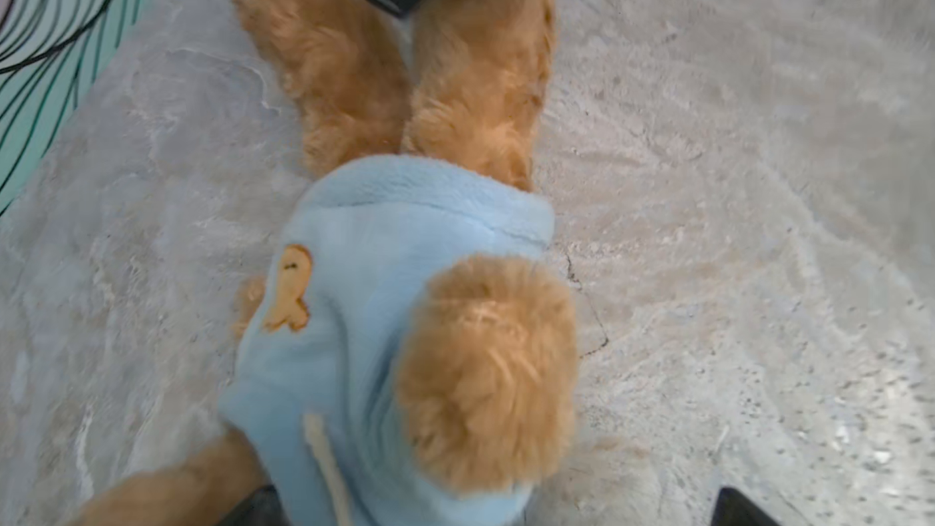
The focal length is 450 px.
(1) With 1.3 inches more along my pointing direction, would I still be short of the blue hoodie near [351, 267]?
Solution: yes
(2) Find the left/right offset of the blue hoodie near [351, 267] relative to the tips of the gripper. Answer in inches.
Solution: left: 1.7 inches
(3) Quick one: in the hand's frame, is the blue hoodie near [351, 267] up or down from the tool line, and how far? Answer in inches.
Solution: up: 0.8 inches
